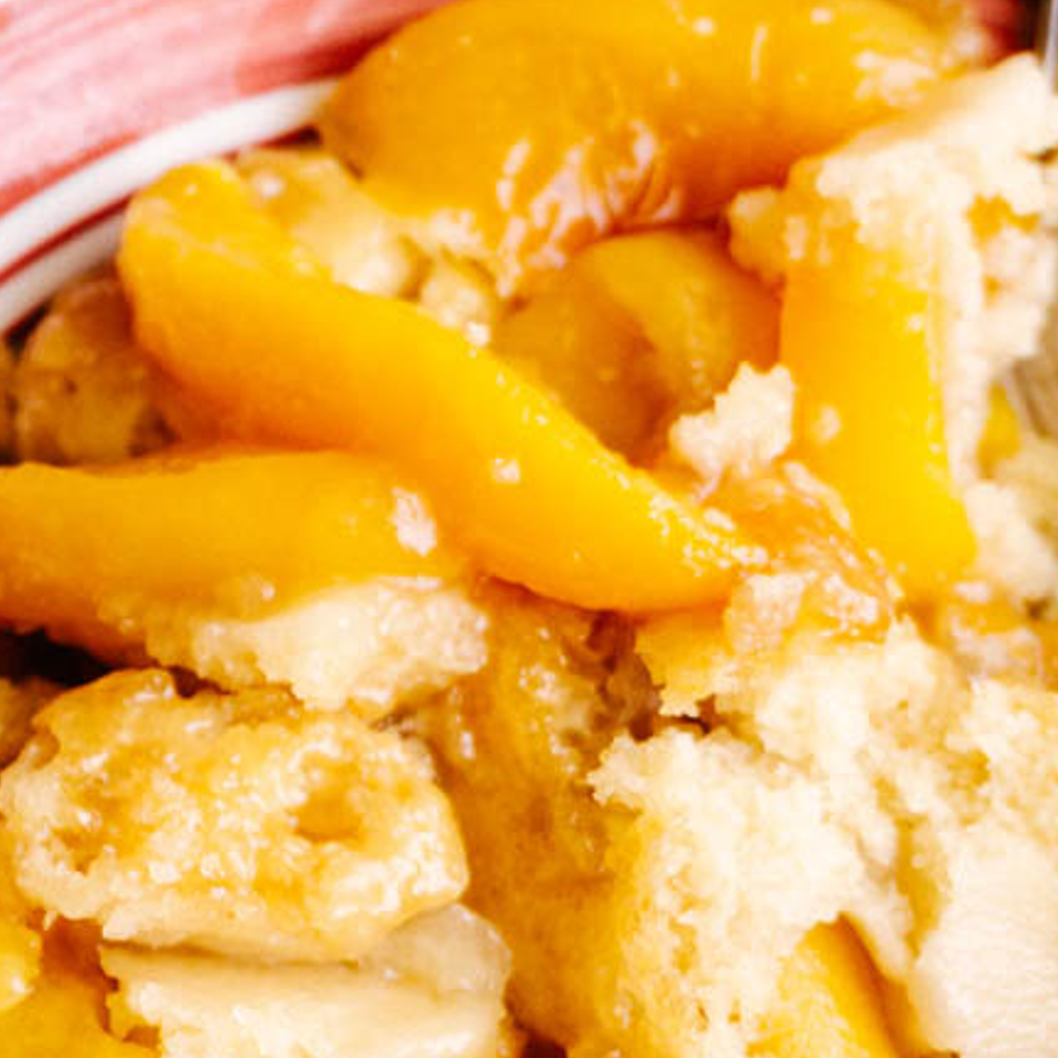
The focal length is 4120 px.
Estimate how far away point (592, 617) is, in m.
0.34
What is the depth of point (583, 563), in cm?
33.1
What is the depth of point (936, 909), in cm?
32.9
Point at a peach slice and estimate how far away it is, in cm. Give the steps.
Pixel: (406, 403)
Edges: (123, 227), (720, 592)
Span in pixels = sqrt((720 - 123)**2 + (592 - 227)**2) = 700 px
True span ~ 5.7 cm
Distance from the camera = focal length * true span / span in pixels = 4120 * 5.7 / 700 = 33.5 cm
